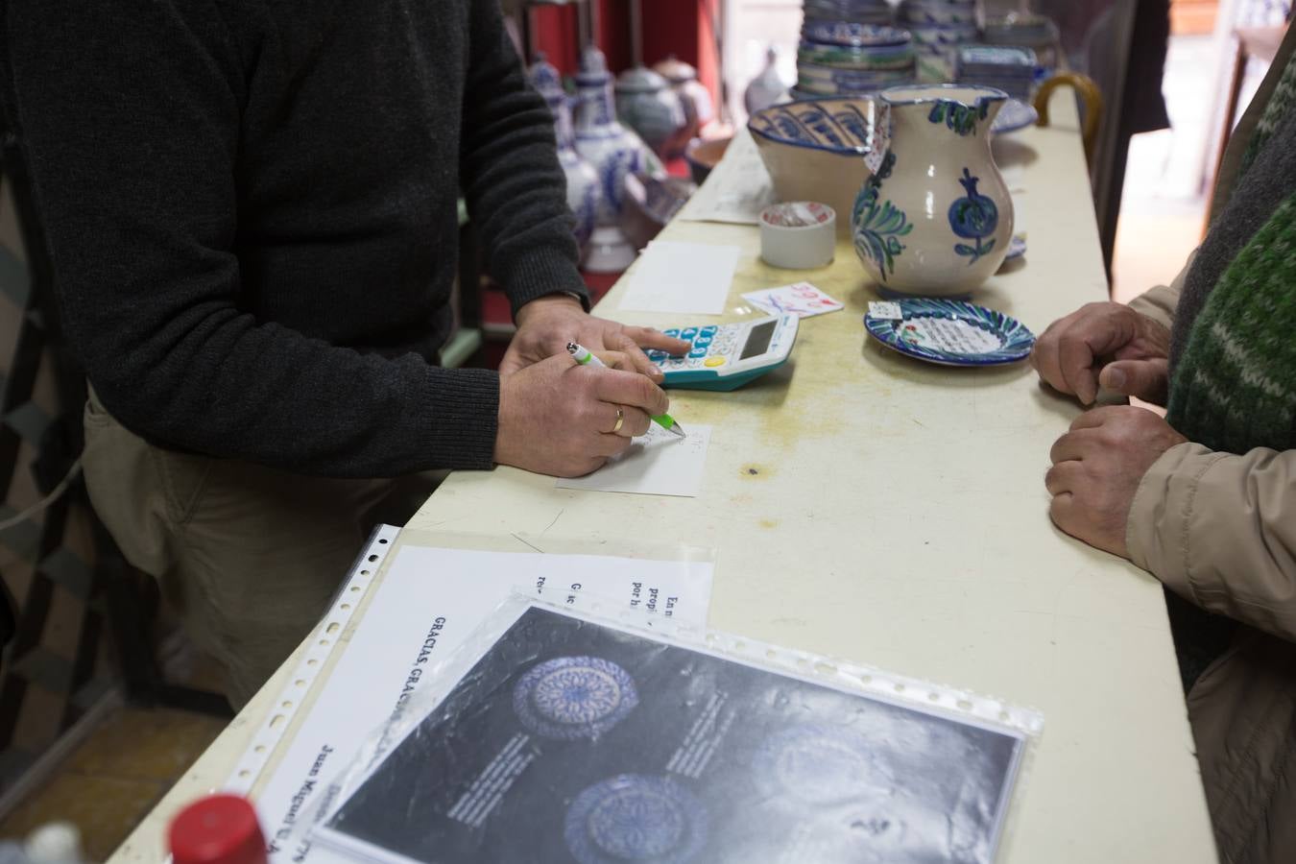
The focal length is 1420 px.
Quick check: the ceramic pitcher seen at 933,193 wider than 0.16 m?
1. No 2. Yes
2
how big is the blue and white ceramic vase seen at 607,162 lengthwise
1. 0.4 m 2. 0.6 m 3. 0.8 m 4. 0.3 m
1
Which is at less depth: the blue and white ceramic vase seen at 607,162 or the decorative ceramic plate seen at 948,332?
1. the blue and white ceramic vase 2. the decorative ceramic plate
2
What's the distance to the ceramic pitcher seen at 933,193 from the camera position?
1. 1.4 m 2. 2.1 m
1
